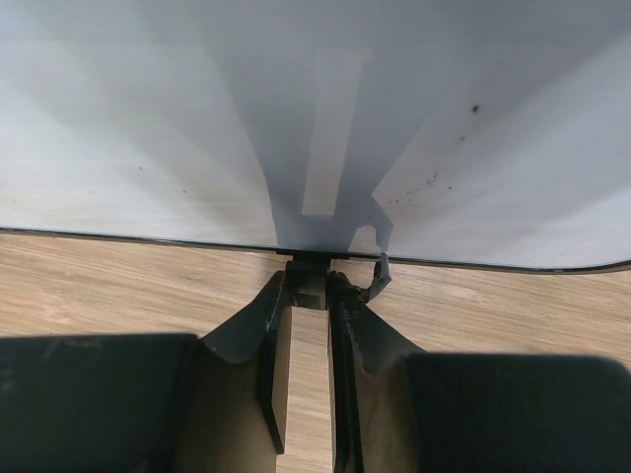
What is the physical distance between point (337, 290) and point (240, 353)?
5.1cm

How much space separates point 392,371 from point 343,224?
0.287 ft

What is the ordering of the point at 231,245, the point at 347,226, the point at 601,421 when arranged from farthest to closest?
1. the point at 231,245
2. the point at 347,226
3. the point at 601,421

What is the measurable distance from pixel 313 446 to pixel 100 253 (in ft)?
0.433

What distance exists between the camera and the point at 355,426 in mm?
61

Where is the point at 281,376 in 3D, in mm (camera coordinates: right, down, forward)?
(-8, 33, 89)

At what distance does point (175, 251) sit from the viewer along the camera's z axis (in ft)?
0.512

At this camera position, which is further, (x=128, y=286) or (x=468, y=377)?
(x=128, y=286)

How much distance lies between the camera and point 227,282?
0.523 ft

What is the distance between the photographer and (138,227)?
14.2 cm

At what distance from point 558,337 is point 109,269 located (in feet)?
0.623

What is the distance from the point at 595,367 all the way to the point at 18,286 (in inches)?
7.96

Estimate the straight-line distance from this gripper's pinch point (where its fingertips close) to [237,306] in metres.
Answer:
0.036

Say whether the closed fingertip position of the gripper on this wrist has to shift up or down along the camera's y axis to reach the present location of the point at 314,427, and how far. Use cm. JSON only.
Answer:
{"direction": "down", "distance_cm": 7.3}

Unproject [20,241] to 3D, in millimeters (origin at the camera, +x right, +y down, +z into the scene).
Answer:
(-123, 2, 158)

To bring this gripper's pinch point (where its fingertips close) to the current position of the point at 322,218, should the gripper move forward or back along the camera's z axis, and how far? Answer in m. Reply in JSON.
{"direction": "back", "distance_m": 0.028}

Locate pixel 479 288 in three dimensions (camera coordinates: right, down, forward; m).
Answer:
(0.065, 0.021, 0.155)

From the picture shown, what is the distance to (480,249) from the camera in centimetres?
13.8

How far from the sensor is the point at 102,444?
29mm

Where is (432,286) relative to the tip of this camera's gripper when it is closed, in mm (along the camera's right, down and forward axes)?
(49, 2, 6)

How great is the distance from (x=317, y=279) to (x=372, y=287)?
2.9 centimetres

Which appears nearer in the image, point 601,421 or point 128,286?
point 601,421

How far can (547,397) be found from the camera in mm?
32

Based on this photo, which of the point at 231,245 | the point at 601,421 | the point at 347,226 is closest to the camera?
the point at 601,421

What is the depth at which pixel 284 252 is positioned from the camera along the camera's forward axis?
153 millimetres

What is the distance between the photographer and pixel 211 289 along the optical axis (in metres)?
0.161

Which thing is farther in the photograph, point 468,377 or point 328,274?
point 328,274
